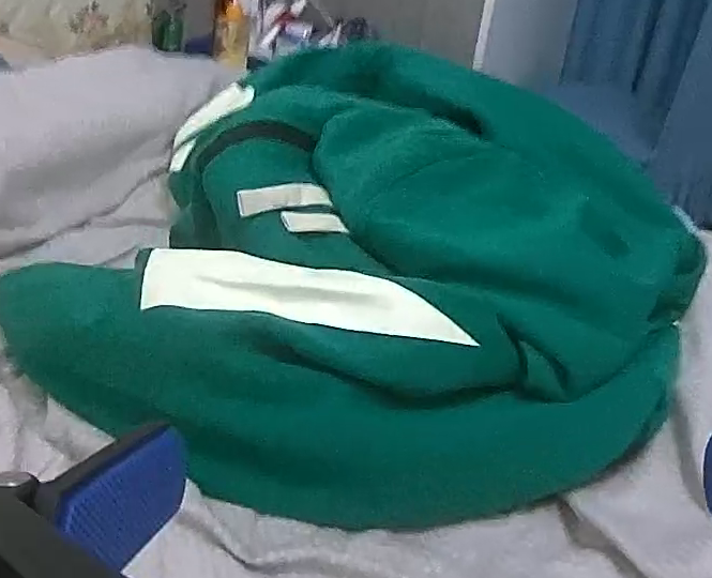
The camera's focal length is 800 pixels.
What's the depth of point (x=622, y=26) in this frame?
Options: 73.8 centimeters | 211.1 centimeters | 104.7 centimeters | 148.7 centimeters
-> 211.1 centimeters
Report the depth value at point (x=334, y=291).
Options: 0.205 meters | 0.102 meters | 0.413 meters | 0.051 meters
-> 0.413 meters
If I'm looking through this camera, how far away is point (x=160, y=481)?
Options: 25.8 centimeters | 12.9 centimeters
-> 12.9 centimeters
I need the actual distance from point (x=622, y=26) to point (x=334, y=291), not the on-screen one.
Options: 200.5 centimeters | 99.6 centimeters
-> 200.5 centimeters
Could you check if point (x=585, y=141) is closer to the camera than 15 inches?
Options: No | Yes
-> No
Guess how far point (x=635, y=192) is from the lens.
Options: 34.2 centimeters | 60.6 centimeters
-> 60.6 centimeters
